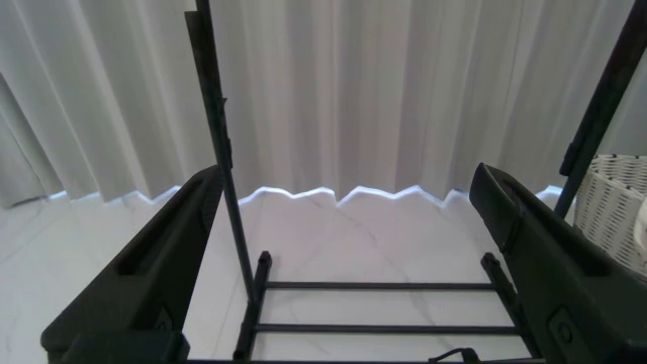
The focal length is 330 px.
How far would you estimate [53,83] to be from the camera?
1.13 meters

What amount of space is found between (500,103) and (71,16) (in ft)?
4.90

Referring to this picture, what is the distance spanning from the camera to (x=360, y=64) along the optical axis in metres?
1.14

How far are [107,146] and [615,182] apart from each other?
156.0 cm

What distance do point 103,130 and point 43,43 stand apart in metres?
0.33

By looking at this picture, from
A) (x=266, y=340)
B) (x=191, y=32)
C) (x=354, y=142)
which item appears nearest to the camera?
(x=191, y=32)

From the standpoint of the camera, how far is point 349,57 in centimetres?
112.7

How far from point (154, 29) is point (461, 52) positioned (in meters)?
1.04

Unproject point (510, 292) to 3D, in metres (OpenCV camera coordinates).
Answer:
(0.519, 0.295, 0.908)

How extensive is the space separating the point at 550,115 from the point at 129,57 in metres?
1.53

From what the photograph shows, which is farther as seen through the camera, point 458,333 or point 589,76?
point 589,76

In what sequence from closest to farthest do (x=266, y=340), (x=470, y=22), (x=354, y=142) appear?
(x=266, y=340) → (x=470, y=22) → (x=354, y=142)

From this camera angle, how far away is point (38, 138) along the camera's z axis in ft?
4.05

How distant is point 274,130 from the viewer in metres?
1.29

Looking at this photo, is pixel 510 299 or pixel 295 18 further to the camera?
pixel 295 18

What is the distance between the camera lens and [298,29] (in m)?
1.08

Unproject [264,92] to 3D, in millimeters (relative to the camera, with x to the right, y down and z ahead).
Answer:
(-214, -344, 1210)

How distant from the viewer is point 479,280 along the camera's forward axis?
100.9 centimetres

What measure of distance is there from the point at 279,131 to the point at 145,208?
633mm

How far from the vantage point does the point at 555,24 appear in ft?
3.45

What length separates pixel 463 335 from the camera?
2.773 ft

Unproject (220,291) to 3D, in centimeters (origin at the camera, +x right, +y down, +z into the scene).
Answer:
(-30.3, 31.6, 98.1)

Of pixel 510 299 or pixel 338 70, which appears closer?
pixel 510 299
